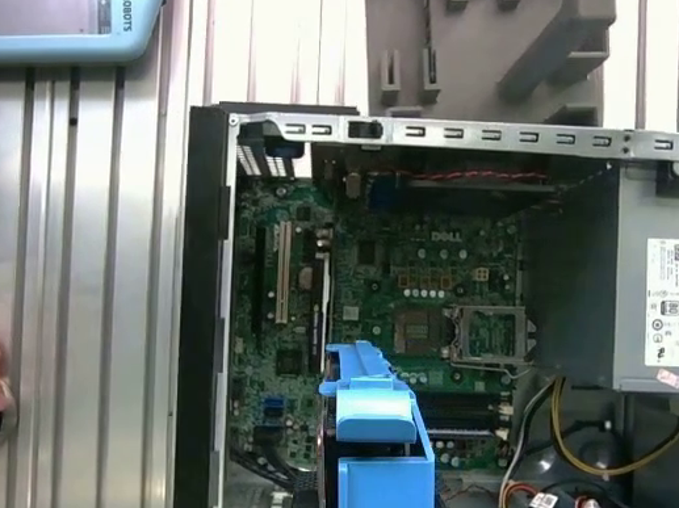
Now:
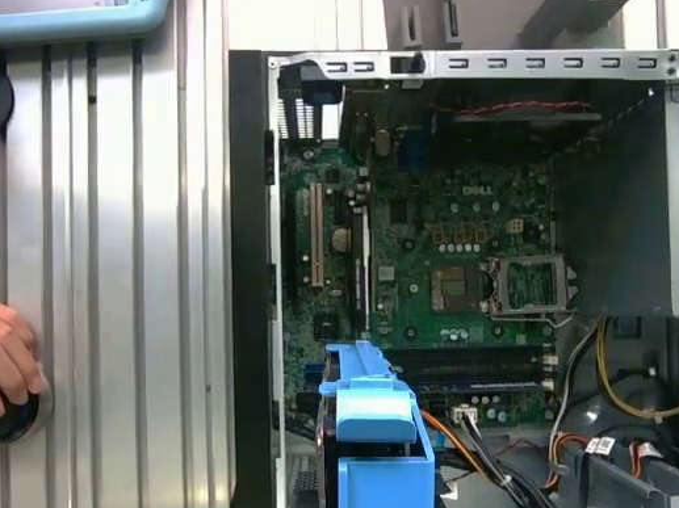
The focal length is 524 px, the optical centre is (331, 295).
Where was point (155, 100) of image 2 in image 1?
[134, 127]
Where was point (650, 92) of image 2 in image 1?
[608, 165]
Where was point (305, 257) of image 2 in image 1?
[270, 294]
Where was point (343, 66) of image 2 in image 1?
[301, 127]
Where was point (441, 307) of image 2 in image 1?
[403, 351]
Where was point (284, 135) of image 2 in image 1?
[256, 173]
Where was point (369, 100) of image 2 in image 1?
[334, 152]
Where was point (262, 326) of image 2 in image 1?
[205, 378]
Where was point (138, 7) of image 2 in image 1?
[121, 36]
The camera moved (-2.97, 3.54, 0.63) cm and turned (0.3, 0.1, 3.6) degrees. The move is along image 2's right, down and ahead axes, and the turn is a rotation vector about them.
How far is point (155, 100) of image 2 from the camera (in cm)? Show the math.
Same point in image 1: (134, 127)
Lens distortion: small
Without the rotation = (134, 127) rotated by (-0.3, -0.1, -3.6) degrees = (123, 143)
Disparity in y = 143 - 100 = 43 px
Pixels from centre = 143 - 295 = -152 px
Depth = (focal length × move down - pixels from centre × move ahead) / disparity = (524 × 3.54 - (-152) × 0.63) / 43 = (1854.96 - (-95.76)) / 43 = 1950.72 / 43 = 45.4 cm
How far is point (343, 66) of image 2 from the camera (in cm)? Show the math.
Same point in image 1: (301, 127)
Lens distortion: small
Without the rotation = (301, 127) rotated by (-0.3, -0.1, -3.6) degrees = (290, 132)
Disparity in y = 132 - 66 = 66 px
Pixels from centre = 132 - 295 = -163 px
Depth = (focal length × move down - pixels from centre × move ahead) / disparity = (524 × 3.54 - (-163) × 0.63) / 66 = (1854.96 - (-102.69)) / 66 = 1957.65 / 66 = 29.7 cm
